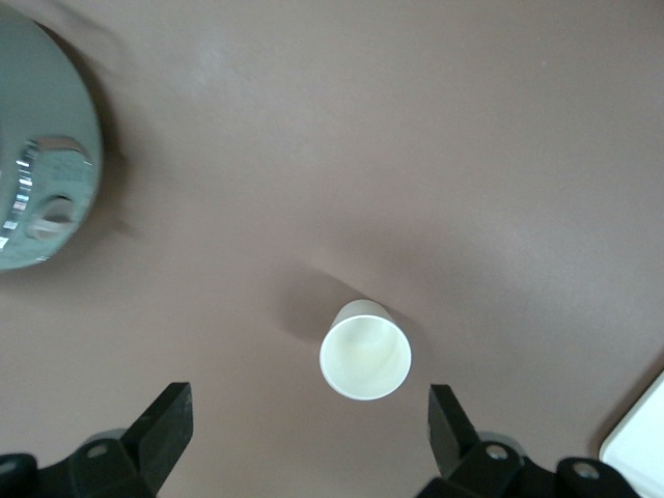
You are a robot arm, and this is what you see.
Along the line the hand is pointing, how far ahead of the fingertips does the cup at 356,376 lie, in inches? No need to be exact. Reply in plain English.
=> The approach depth from the fingertips to the cup at 356,376 is about 7 inches.
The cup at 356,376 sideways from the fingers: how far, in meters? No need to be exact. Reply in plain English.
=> Lining my fingers up with the cup at 356,376 takes a sideways move of 0.03 meters to the right.
